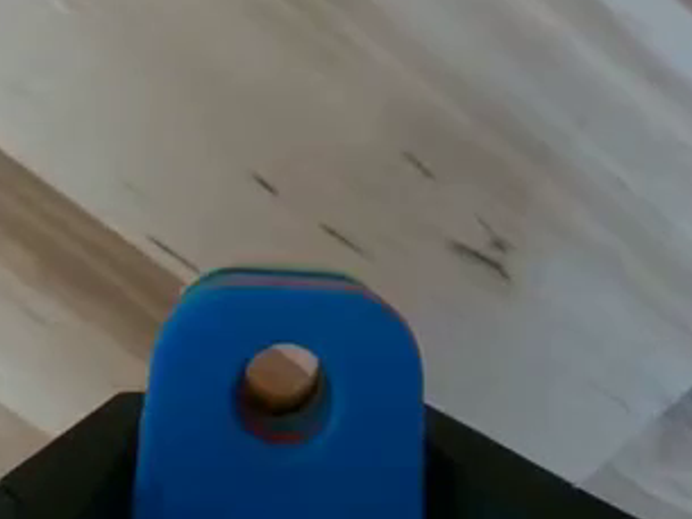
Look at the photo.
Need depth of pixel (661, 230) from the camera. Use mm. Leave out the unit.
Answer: 145
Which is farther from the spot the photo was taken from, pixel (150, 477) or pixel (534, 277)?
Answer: pixel (534, 277)
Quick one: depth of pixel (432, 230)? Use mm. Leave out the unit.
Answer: 139
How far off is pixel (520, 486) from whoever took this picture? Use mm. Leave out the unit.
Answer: 79
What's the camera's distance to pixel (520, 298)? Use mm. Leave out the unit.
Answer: 145
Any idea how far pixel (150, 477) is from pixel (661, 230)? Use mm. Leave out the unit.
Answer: 107
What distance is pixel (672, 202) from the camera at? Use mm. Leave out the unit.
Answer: 144
